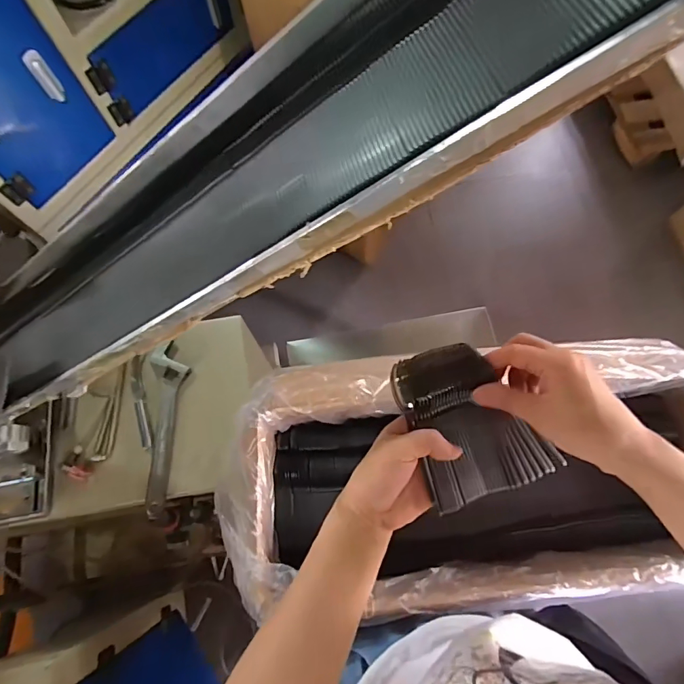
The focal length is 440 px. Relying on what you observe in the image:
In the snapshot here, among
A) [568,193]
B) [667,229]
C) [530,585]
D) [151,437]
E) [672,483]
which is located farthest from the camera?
[568,193]

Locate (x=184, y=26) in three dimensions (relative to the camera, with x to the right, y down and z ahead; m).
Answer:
(-0.330, -0.663, 0.936)

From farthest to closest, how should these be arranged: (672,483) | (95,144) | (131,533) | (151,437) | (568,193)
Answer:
(568,193) → (131,533) → (95,144) → (151,437) → (672,483)

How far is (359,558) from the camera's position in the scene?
0.345 m

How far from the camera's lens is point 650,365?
0.597m

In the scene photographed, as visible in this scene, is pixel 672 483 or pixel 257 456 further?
pixel 257 456

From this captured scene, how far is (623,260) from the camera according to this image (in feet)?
5.559

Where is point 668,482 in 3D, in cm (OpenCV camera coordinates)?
(22.1, 9.6, 28.4)

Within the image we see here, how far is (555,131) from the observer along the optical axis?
70.01 inches

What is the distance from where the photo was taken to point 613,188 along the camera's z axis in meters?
1.693

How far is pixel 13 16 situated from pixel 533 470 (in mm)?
958

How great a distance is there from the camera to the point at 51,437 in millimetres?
767

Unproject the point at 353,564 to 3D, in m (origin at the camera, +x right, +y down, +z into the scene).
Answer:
(0.009, 0.177, 0.345)

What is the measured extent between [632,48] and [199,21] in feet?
3.413

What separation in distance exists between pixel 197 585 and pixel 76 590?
0.981 ft

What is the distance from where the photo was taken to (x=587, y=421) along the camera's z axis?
0.995 feet

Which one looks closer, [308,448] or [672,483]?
[672,483]

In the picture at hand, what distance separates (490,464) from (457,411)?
54mm

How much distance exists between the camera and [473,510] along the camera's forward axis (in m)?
0.681

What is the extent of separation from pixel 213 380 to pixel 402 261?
1023 mm

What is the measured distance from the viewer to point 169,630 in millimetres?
1031

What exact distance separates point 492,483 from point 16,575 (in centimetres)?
110.5

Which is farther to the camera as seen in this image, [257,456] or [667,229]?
[667,229]
